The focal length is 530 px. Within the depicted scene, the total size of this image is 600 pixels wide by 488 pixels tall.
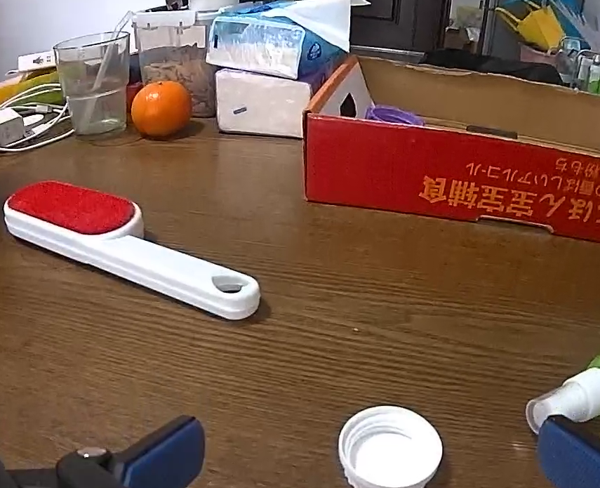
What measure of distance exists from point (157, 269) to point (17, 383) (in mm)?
106

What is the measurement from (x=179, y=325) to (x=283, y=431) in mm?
95

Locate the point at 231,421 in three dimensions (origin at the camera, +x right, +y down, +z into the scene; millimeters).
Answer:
(-33, 81, 232)

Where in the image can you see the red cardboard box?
(506, 189)

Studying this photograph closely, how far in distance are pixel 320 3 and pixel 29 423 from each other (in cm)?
47.8

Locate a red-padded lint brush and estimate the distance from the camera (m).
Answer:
(123, 245), 0.321 m

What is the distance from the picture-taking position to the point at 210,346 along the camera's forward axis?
0.902ft

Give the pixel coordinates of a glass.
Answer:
(92, 83)

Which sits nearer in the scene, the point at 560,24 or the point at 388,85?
the point at 388,85

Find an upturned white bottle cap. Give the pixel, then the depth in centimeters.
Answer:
[390, 463], 19.6 centimeters

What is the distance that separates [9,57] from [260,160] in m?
3.453

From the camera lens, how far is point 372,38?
463.7 centimetres

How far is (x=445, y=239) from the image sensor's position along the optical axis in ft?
1.202

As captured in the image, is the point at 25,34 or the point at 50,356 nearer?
the point at 50,356

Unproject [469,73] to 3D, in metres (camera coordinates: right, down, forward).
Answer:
(0.181, -0.192, 0.538)

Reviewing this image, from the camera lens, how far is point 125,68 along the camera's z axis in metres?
0.540

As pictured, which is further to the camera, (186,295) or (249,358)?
(186,295)

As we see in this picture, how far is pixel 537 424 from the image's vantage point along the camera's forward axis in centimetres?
21.0

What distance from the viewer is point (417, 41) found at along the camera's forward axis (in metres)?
4.538

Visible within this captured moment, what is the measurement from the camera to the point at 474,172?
363mm

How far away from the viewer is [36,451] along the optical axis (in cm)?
21.3
